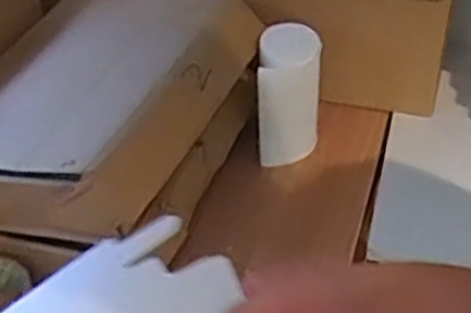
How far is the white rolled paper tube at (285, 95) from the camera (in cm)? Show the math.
Endpoints: (291, 22), (284, 166)
Real span ≈ 16.2 cm
Apparent span = √((291 - 284)² + (166 - 22)²) = 144 px
Focal length ≈ 740 px
Depth = focal length × real span / apparent span = 740 × 16.2 / 144 = 83.2 cm
